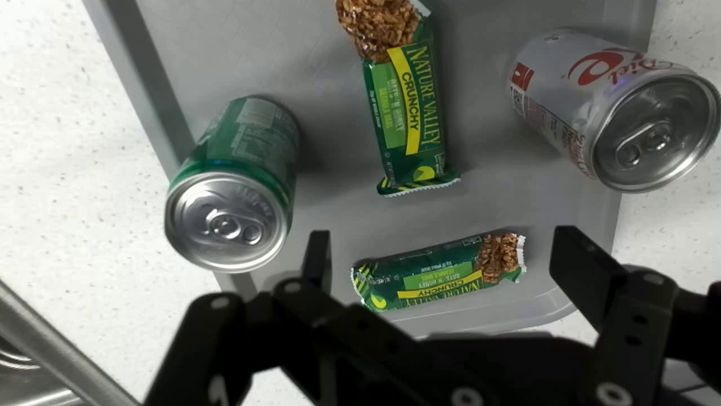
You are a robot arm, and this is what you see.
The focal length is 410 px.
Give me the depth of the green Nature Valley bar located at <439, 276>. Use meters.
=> Estimated at 0.311 meters.
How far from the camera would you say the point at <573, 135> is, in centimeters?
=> I'd say 18.5 centimeters.
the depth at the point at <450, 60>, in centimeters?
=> Estimated at 25.5 centimeters.
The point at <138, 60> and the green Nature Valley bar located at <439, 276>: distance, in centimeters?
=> I'd say 24.3 centimeters.
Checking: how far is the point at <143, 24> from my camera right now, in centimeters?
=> It's 23.4 centimeters away.
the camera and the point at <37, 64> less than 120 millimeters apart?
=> No
